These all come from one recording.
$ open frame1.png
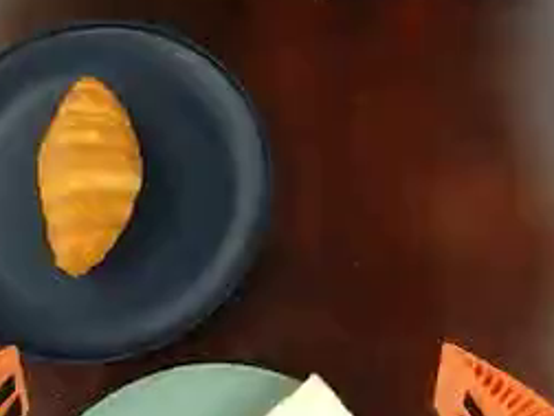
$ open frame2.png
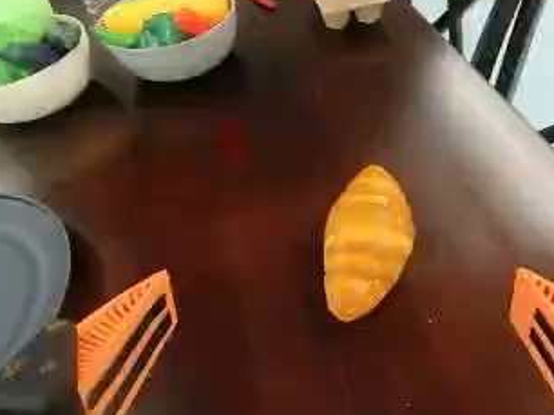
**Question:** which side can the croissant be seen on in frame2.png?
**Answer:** right

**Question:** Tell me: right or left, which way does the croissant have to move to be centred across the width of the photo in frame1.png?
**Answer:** right

